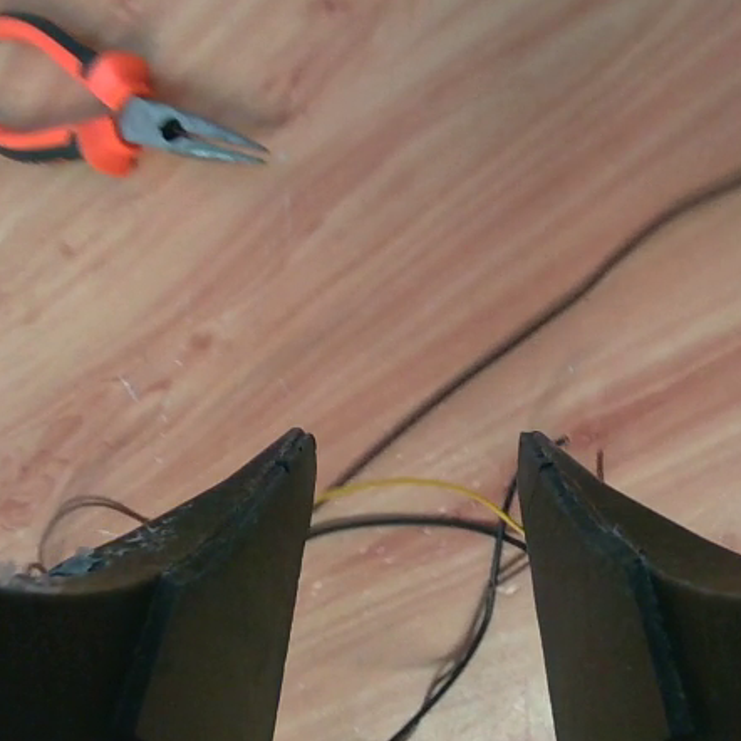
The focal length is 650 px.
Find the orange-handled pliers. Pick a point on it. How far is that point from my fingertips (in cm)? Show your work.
Where the fingertips would meet: at (391, 447), depth ≈ 14.9 cm
Orange-handled pliers: at (109, 139), depth ≈ 25.6 cm
Forward = object depth - fingertip depth = 25.6 - 14.9 = 10.7 cm
Right of the fingertips ≈ -11.6 cm
Down from the fingertips ≈ -10.7 cm
Straight-line distance = √(forward² + right² + down²) = √(10.7² + (-11.6)² + (-10.7)²) = 19.1 cm
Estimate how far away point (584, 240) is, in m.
0.218
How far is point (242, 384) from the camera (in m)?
0.270
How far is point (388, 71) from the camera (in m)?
0.236
